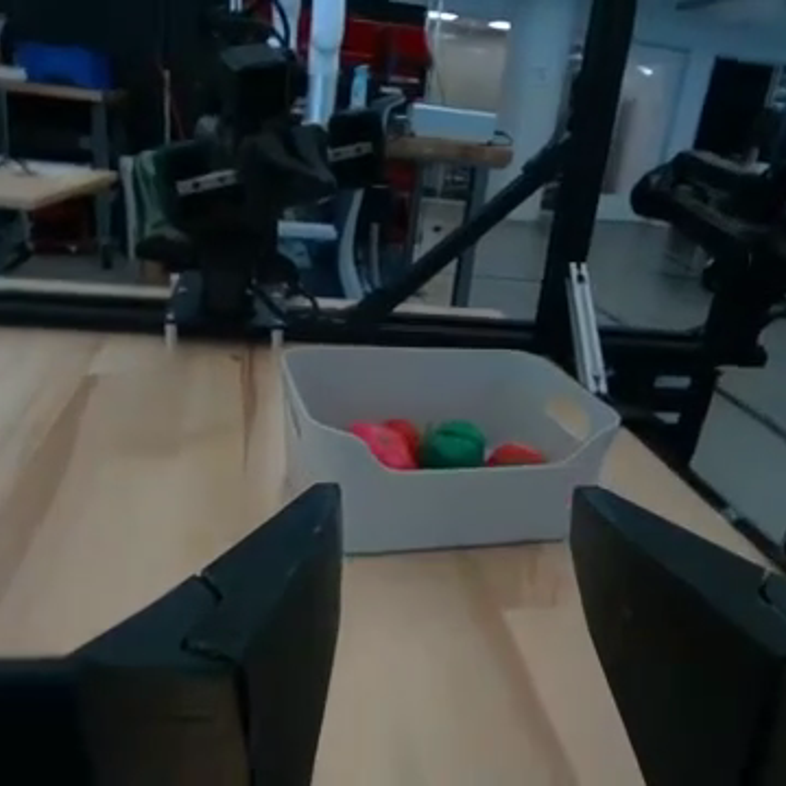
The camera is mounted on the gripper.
1. How long is a straight line from the fingertips to the tupperware at <442, 507> (cm)?
30.3
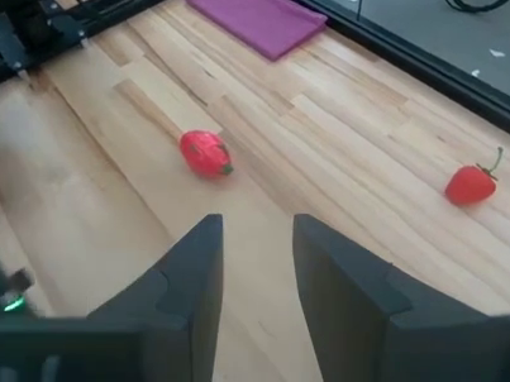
2. How long is a straight line from the fingertips to the small red pepper at <470, 184> (cm)?
40.0
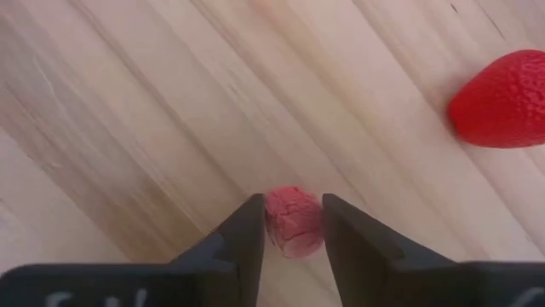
3. How long is a straight line from the fingertips to the red strawberry at <500, 101> (cm)?
9.4
